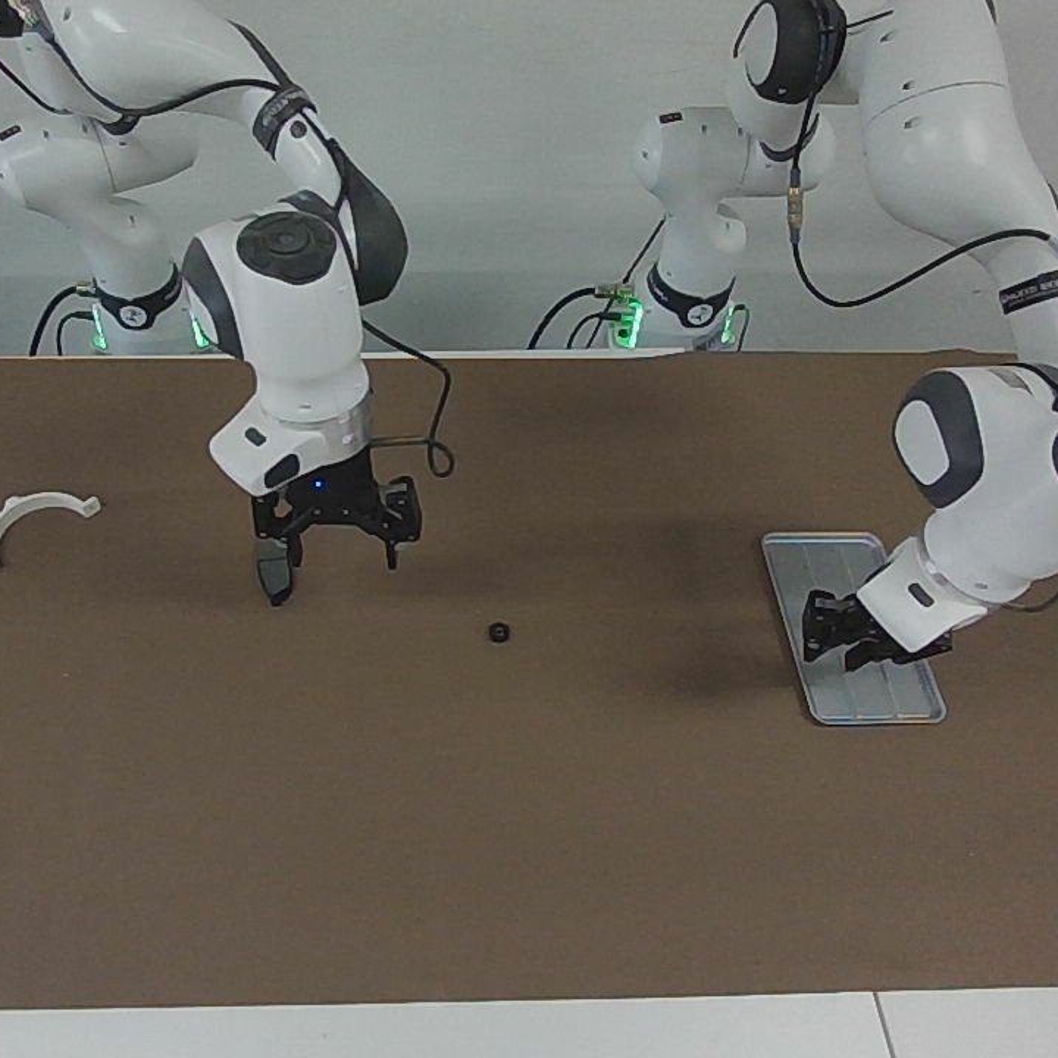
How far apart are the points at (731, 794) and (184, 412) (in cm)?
79.5
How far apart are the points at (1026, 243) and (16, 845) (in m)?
1.024
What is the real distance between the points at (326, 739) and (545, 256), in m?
1.315
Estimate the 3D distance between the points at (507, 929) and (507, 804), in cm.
11.4
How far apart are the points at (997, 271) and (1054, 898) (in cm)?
57.7
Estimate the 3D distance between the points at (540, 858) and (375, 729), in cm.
20.4
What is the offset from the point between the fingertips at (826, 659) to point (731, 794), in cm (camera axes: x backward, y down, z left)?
2.8, 12.9, 10.7
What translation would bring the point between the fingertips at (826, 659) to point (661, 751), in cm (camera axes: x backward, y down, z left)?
0.3, 9.3, 16.8
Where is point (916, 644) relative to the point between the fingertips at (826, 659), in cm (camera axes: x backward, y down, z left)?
21.3, -4.2, 2.5
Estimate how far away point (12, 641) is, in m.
0.973
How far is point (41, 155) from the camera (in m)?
1.069
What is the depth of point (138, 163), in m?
1.120
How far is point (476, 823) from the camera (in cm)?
86.8
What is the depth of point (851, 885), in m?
0.840
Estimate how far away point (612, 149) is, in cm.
169.1
